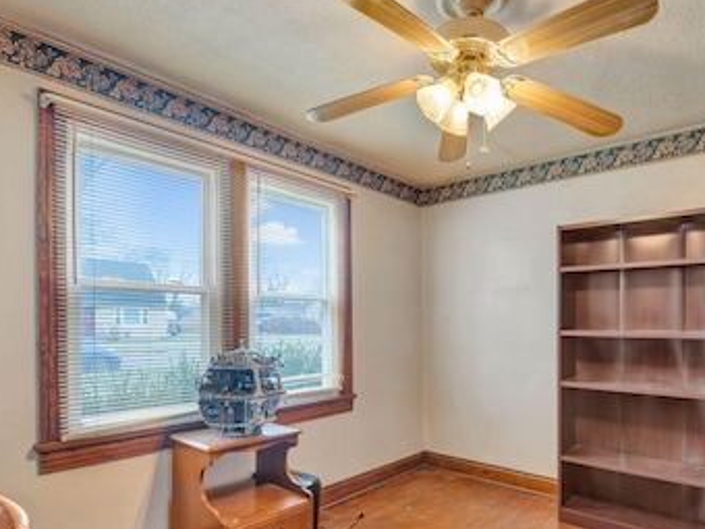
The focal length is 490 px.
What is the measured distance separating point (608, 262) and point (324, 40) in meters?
2.18

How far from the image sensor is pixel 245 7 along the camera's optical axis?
2.05 m

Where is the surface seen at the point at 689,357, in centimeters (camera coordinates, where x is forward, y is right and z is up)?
(263, 204, -56)

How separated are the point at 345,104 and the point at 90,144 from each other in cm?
128

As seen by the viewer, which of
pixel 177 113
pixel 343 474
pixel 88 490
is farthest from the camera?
pixel 343 474

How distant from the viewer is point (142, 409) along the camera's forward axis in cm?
253

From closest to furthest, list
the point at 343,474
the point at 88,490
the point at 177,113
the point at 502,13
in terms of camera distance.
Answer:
the point at 502,13
the point at 88,490
the point at 177,113
the point at 343,474

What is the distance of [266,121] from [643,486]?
323cm

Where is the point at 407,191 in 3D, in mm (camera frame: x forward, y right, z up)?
(4133, 498, 579)

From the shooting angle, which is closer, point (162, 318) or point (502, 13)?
point (502, 13)

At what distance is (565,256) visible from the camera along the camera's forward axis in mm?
3144

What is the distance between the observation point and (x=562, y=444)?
2857mm

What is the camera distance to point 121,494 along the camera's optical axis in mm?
2367

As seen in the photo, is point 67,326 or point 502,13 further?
point 67,326

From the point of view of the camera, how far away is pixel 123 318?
8.26 ft

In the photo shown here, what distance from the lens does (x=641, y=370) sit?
280cm

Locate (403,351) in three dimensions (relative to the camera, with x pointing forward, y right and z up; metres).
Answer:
(3.95, 0.45, -0.74)

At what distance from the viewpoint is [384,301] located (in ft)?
12.6

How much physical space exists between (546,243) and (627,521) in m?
1.90

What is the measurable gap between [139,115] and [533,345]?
111 inches

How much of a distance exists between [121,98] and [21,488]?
5.87 feet

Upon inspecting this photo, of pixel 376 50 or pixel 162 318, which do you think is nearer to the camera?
pixel 376 50

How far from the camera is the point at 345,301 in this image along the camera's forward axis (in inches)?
138
